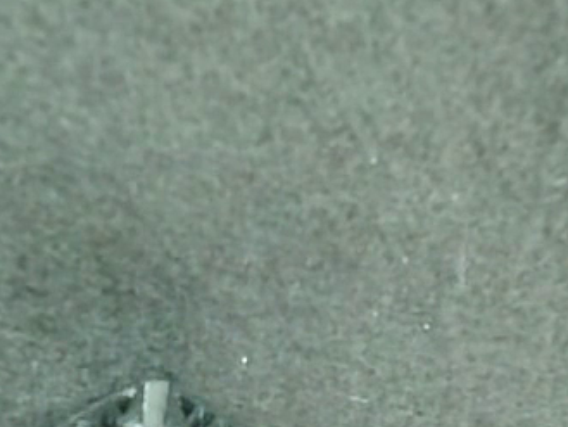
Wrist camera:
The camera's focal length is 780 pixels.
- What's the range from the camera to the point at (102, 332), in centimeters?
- About 14.1 cm from the camera.
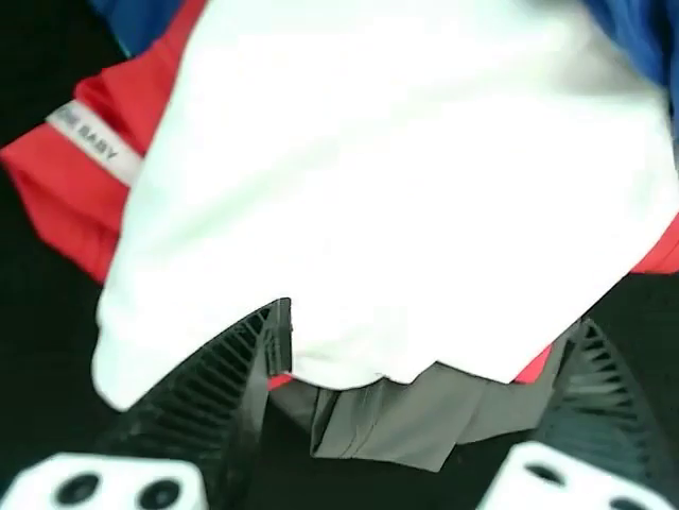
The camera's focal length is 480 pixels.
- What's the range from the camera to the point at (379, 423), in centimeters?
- About 21.7 cm from the camera.
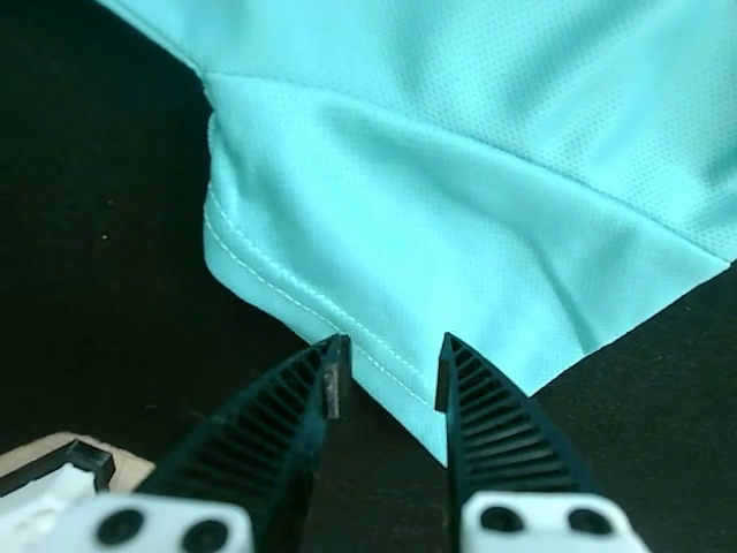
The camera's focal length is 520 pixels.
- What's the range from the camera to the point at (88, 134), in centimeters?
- About 13.6 cm from the camera.
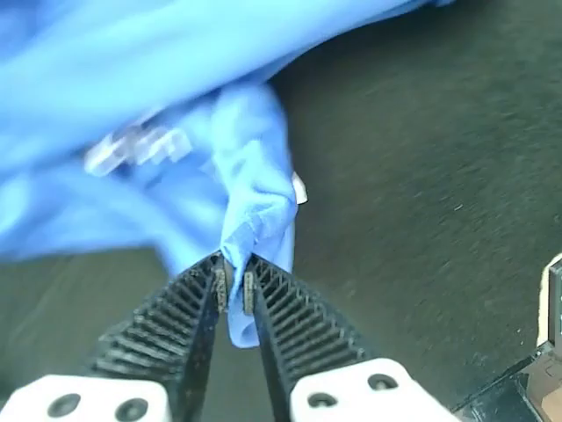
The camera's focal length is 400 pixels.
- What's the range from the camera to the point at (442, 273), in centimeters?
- About 21.3 cm from the camera.
